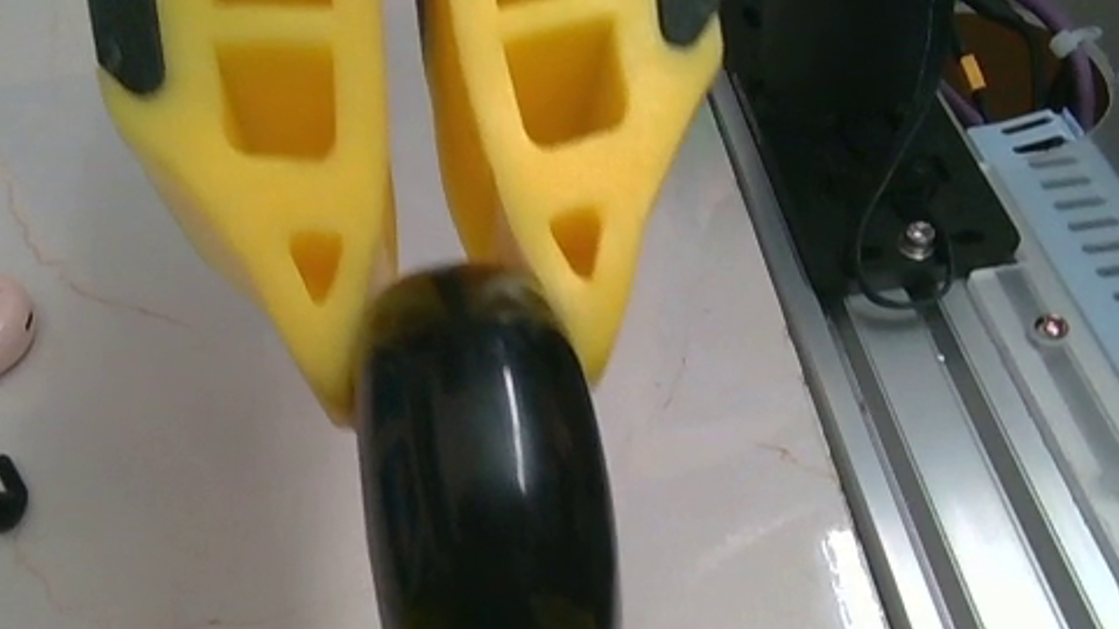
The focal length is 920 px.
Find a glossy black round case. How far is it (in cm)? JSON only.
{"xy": [488, 523], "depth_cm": 7.2}
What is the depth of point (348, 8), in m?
0.085
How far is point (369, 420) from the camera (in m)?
0.080
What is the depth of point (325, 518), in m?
0.295
